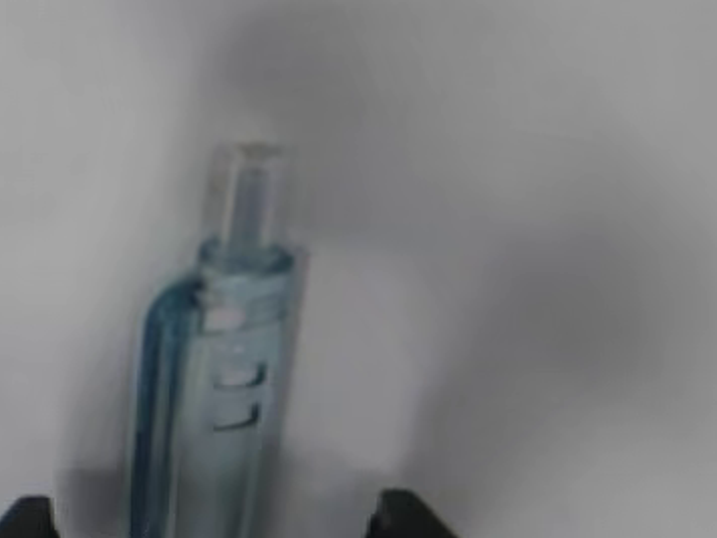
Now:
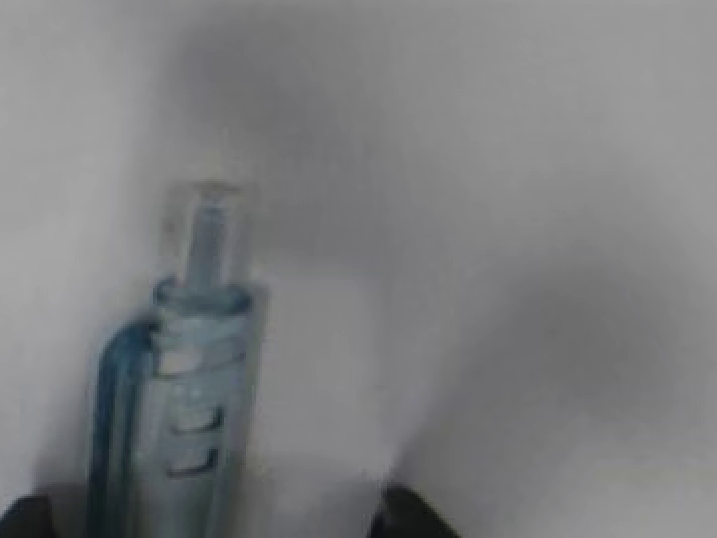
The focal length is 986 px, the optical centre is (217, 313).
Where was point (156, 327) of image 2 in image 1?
[200, 286]
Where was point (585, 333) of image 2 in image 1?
[620, 292]
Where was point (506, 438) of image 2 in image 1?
[541, 396]
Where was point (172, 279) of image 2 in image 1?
[216, 239]
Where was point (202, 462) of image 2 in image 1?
[245, 417]
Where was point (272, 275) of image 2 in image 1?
[309, 240]
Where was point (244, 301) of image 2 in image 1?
[286, 260]
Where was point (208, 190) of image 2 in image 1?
[252, 150]
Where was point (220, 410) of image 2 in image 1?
[262, 366]
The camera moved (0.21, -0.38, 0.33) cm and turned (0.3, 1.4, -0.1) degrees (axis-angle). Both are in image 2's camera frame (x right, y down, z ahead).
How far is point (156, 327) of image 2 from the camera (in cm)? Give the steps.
Same point in image 1: (200, 286)
Lens distortion: small
Corrected for the turn = (200, 286) rotated by (-0.3, -1.4, 0.1) degrees = (176, 291)
Parallax in y = 291 - 327 = -36 px
Pixels from centre = 291 - 313 = -22 px
Depth = (focal length × move down - pixels from centre × move ahead) / parallax = (986 × (-0.38) - (-22) × 0.33) / (-36) = (-374.68 - (-7.26)) / (-36) = -367.42 / (-36) = 10.2 cm
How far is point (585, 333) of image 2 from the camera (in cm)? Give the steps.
Same point in image 1: (620, 292)
Lens distortion: small
Corrected for the turn = (620, 292) rotated by (-0.3, -1.4, 0.1) degrees = (592, 298)
Parallax in y = 298 - 333 = -35 px
Pixels from centre = 298 - 313 = -15 px
Depth = (focal length × move down - pixels from centre × move ahead) / parallax = (986 × (-0.38) - (-15) × 0.33) / (-35) = (-374.68 - (-4.95)) / (-35) = -369.73 / (-35) = 10.6 cm
